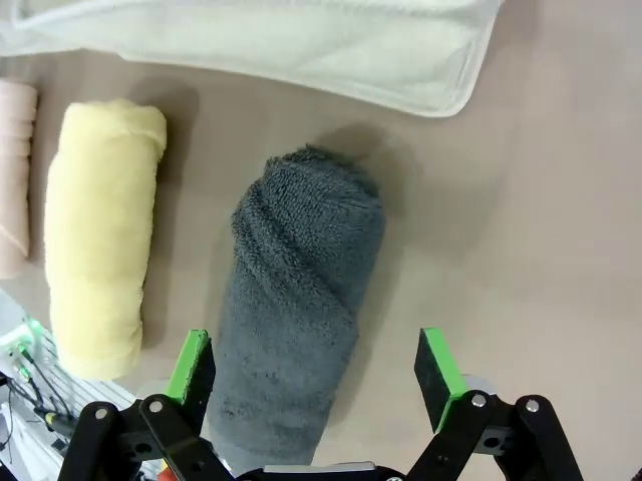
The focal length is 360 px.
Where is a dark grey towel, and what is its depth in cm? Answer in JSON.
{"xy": [308, 222], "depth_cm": 16.5}
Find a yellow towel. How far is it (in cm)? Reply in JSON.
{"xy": [101, 185], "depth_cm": 19.8}
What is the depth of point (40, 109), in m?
0.28
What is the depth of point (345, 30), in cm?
10.8
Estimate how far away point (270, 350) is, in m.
0.18
